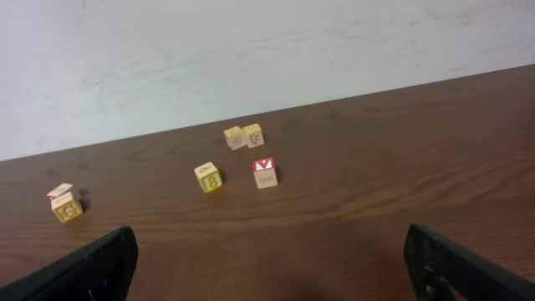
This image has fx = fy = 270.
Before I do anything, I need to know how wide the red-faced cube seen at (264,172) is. 29 millimeters
